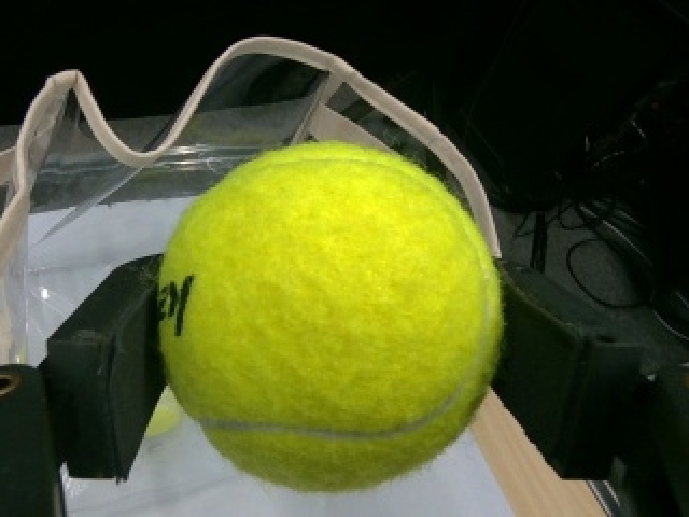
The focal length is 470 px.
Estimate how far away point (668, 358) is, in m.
1.334
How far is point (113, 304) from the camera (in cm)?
7.8
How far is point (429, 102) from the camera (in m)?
1.439
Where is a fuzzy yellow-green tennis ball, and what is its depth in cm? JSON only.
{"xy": [328, 315], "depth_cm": 7.0}
